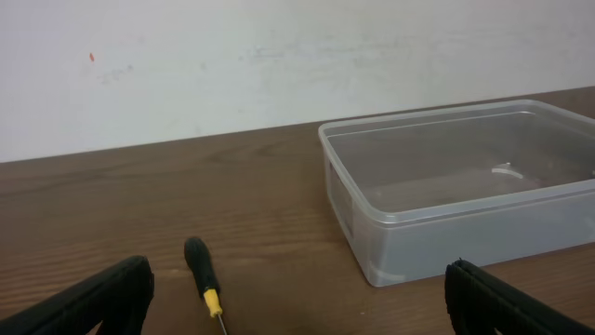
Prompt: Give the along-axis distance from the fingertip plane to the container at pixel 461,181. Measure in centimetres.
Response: about 29.8 cm

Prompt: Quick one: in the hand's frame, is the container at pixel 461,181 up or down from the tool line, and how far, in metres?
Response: down by 0.129 m

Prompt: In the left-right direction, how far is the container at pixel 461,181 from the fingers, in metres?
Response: right by 0.226 m

